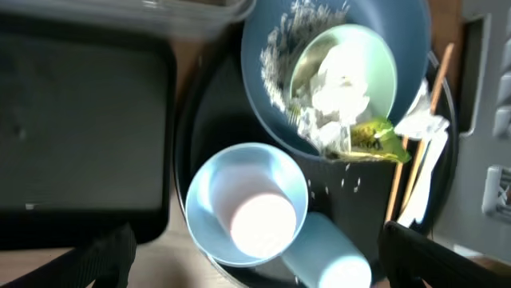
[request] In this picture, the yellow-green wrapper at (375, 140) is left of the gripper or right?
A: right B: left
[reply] A
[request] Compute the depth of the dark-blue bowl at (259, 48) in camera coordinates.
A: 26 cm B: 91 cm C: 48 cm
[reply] A
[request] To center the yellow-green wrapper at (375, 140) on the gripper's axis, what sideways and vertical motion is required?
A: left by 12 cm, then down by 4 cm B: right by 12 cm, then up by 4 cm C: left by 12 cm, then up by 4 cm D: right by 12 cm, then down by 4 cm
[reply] D
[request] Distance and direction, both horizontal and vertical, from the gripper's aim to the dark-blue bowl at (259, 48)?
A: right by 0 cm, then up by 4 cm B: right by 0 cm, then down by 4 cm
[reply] A
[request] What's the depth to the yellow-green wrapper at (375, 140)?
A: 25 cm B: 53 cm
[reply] A
